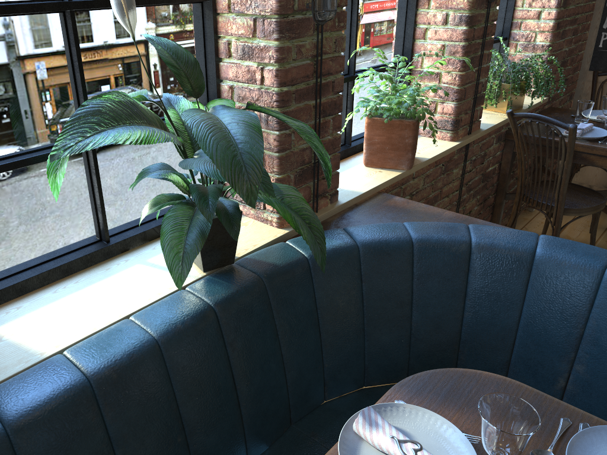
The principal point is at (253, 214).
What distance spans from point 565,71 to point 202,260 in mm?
3188

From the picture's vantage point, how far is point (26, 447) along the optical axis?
96cm

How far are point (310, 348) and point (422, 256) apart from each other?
43 cm

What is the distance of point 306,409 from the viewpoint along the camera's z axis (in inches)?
60.6

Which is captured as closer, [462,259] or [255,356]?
[255,356]

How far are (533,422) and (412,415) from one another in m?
0.28

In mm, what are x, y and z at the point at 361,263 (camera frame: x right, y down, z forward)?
(320, 147, 1553)

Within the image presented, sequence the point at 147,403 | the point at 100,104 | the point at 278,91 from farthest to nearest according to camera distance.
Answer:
the point at 278,91 > the point at 147,403 > the point at 100,104

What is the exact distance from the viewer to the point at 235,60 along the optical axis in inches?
61.5

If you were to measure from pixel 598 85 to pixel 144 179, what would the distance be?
3.55m

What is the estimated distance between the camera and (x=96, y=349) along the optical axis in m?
1.13

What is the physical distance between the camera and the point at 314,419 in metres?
1.53

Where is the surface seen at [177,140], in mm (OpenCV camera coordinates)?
(-169, -162, 1153)

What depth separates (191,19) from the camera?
1.53 meters

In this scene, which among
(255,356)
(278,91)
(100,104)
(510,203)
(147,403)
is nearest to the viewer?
(100,104)

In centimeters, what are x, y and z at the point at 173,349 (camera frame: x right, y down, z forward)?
(-18, 31, 118)

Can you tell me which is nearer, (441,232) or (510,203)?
(441,232)

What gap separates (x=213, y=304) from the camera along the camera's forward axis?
129 cm

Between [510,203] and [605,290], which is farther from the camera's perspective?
[510,203]

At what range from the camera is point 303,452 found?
1.42 m

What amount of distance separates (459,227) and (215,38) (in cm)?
94

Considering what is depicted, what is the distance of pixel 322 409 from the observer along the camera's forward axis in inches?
61.7

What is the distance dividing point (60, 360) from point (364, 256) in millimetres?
882
